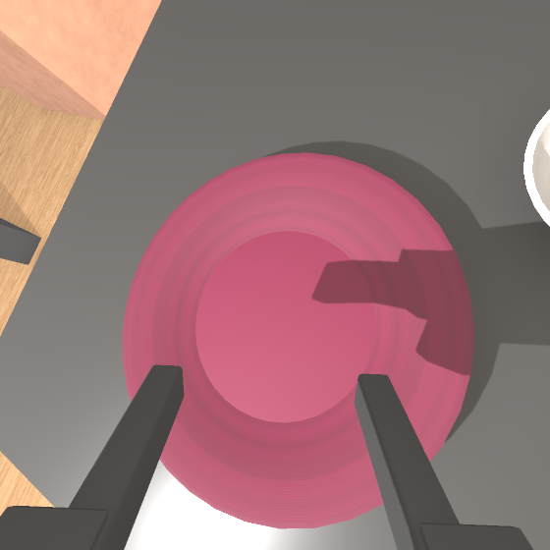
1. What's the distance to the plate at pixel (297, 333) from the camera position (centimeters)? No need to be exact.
roughly 18 centimeters
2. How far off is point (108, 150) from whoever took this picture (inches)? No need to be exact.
roughly 11 inches
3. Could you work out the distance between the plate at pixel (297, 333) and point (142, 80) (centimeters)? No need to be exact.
roughly 26 centimeters
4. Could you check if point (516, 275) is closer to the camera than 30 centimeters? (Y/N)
Y
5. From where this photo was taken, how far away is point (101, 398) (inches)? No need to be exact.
roughly 9 inches
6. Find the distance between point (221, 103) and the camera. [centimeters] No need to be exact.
roughly 25 centimeters
